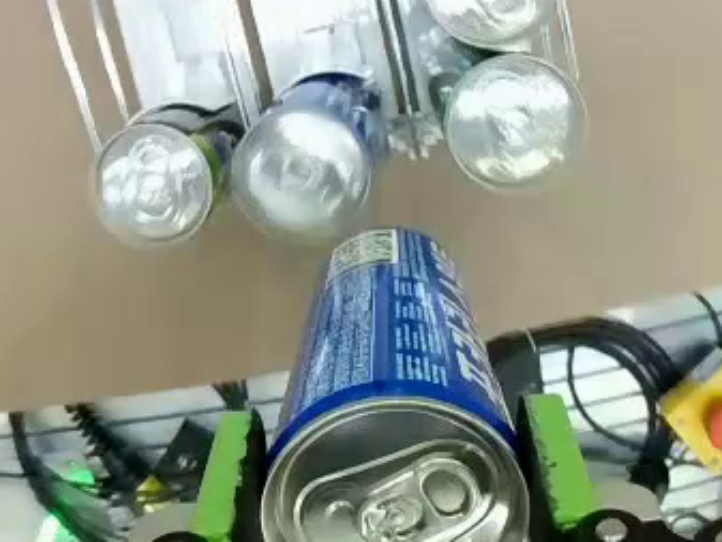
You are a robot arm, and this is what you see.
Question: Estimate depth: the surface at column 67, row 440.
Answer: Roughly 0.676 m from the viewpoint.

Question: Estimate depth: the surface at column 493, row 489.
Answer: Roughly 0.137 m from the viewpoint.

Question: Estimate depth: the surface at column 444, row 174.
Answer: Roughly 0.434 m from the viewpoint.

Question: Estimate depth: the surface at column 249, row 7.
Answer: Roughly 0.397 m from the viewpoint.

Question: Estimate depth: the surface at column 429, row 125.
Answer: Roughly 0.414 m from the viewpoint.

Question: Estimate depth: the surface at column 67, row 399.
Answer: Roughly 0.499 m from the viewpoint.

